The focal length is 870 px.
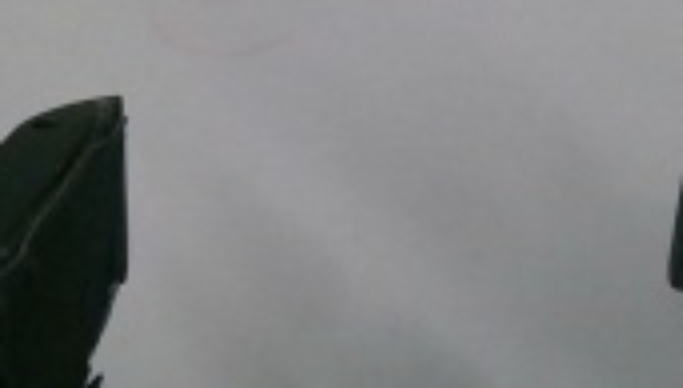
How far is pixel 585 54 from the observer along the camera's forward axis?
17.4cm

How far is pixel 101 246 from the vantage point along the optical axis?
0.288ft

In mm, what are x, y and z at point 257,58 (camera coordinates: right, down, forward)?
(-18, -29, 182)

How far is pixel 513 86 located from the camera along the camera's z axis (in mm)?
171

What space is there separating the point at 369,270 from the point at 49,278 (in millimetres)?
84

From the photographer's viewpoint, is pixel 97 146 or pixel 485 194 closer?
pixel 97 146

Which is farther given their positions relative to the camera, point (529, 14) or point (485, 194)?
point (529, 14)

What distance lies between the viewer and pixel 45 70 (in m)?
0.186

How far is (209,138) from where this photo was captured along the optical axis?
0.172m

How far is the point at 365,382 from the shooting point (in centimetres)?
14.2

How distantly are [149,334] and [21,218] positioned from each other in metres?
0.082

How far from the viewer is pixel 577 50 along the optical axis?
175mm

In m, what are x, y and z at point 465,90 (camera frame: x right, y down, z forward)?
(0.024, -0.021, 0.172)

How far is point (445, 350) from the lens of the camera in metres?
0.143

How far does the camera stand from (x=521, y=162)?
0.161 m

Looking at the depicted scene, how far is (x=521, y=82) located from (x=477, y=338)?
55 mm

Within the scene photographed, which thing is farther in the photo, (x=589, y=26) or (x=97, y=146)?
(x=589, y=26)

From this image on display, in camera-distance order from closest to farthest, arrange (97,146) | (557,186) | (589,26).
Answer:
(97,146)
(557,186)
(589,26)

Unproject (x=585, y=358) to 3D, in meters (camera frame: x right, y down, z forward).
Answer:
(0.038, 0.025, 0.140)

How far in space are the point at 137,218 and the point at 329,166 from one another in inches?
1.46

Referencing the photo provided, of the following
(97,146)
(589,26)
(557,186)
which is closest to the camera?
(97,146)

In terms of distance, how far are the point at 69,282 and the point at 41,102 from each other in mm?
113

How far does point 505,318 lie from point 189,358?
0.170 ft
